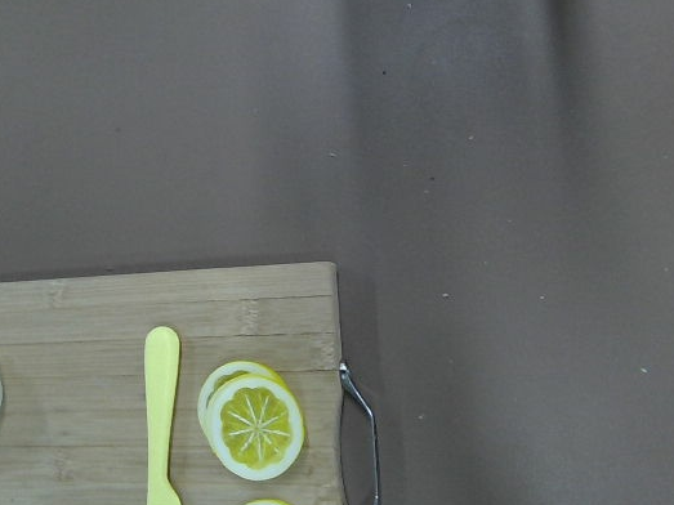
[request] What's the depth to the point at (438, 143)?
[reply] Roughly 0.366 metres from the viewpoint.
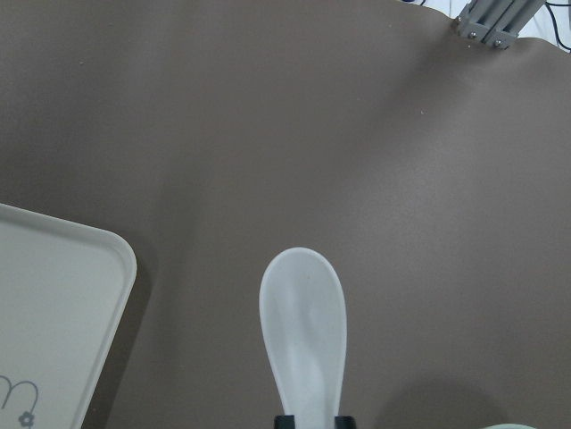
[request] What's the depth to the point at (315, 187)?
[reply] Roughly 0.399 metres from the viewpoint.
